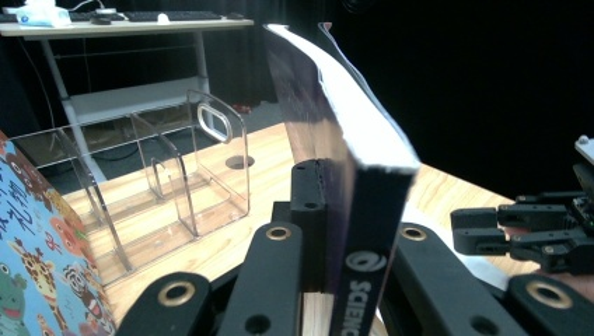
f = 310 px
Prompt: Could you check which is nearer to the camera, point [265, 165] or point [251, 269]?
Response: point [251, 269]

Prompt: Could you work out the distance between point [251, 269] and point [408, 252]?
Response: ~34 mm

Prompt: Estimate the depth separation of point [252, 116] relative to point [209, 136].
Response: ~1983 mm

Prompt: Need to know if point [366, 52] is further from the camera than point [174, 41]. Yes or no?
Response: no

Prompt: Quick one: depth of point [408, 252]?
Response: ~67 mm

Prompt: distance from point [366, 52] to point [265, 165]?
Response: ~1163 mm

